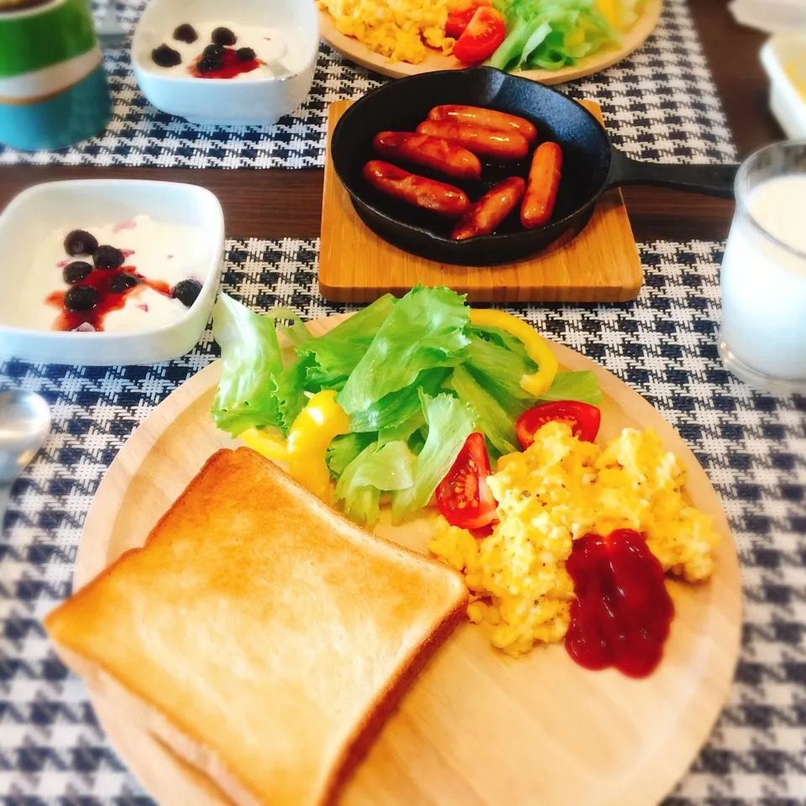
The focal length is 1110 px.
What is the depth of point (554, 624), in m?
0.467
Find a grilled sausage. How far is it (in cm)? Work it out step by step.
Location: (478, 139)
Edge pixels: (419, 125), (528, 151)
Apparent span = √((528 − 419)² + (151 − 125)²) = 112 px
Real span ≈ 6.4 cm
Depth = focal length × real span ÷ apparent span = 1110 × 6.4 ÷ 112 = 63.4 cm
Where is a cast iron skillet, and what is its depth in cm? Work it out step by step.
Location: (505, 97)
Edge pixels: (331, 151), (734, 178)
Apparent span = √((734 − 331)² + (178 − 151)²) = 404 px
Real span ≈ 22.8 cm
Depth = focal length × real span ÷ apparent span = 1110 × 22.8 ÷ 404 = 62.6 cm
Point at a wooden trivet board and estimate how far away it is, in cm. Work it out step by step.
Location: (513, 282)
Edge pixels: (321, 247), (641, 269)
Apparent span = √((641 − 321)² + (269 − 247)²) = 321 px
Real span ≈ 17.3 cm
Depth = focal length × real span ÷ apparent span = 1110 × 17.3 ÷ 321 = 59.8 cm
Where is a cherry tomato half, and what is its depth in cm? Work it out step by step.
Location: (468, 488)
Edge pixels: (465, 528), (473, 434)
Apparent span = √((473 − 465)² + (528 − 434)²) = 94 px
Real span ≈ 4.2 cm
Depth = focal length × real span ÷ apparent span = 1110 × 4.2 ÷ 94 = 49.6 cm
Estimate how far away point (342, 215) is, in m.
0.623
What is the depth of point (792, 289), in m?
0.509
